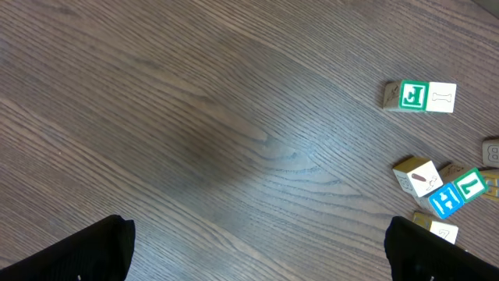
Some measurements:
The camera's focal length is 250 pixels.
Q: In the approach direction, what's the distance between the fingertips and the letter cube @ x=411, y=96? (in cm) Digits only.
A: 18.7
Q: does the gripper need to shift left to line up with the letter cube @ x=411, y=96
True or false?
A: false
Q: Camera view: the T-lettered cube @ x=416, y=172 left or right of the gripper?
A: right
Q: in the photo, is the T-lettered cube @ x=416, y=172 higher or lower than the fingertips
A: higher
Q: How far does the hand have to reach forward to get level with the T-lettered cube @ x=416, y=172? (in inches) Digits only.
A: 6.2
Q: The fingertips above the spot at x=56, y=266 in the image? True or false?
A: true
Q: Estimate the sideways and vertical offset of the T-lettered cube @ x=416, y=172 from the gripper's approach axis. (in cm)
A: 17.9 to the right, 7.7 down
